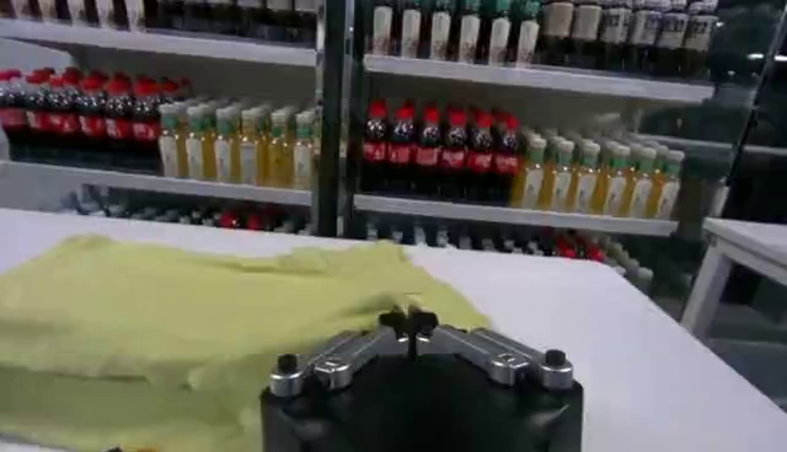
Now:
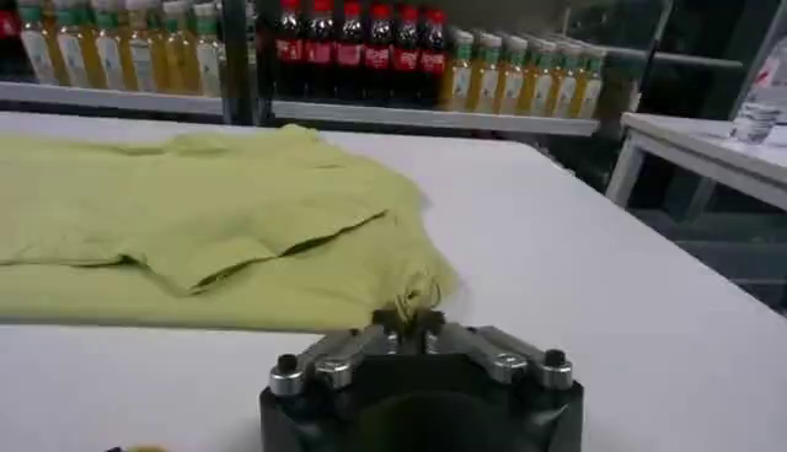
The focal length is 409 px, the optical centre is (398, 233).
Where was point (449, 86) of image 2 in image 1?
[521, 185]
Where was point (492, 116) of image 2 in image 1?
[566, 214]
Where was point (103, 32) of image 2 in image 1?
[221, 136]
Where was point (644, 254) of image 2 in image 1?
[753, 423]
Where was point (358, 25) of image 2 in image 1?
[436, 129]
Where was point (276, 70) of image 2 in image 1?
[360, 169]
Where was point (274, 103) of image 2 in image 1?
[357, 197]
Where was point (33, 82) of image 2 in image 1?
[161, 176]
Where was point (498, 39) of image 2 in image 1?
[571, 144]
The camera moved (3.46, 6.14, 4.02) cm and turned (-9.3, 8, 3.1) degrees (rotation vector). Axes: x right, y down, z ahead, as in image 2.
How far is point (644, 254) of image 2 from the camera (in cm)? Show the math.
In image 1: (753, 423)
Lens distortion: small
Without the rotation = (753, 423) rotated by (9.3, -8, -3.1) degrees = (655, 318)
Shift in y = 318 - 254 = 64 px
Pixels from centre = 318 - 233 = 85 px
Depth = (focal length · move down - pixels from centre · move ahead) / shift = (409 · 6.14 - 85 · 4.02) / 64 = (2511.26 - 341.7) / 64 = 2169.56 / 64 = 33.9 cm
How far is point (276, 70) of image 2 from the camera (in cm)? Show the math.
In image 1: (360, 169)
Lens distortion: small
Without the rotation = (360, 169) rotated by (9.3, -8, -3.1) degrees = (293, 100)
Shift in y = 100 - 70 = 30 px
Pixels from centre = 100 - 233 = -133 px
Depth = (focal length · move down - pixels from centre · move ahead) / shift = (409 · 6.14 - (-133) · 4.02) / 30 = (2511.26 - (-534.66)) / 30 = 3045.92 / 30 = 101.5 cm
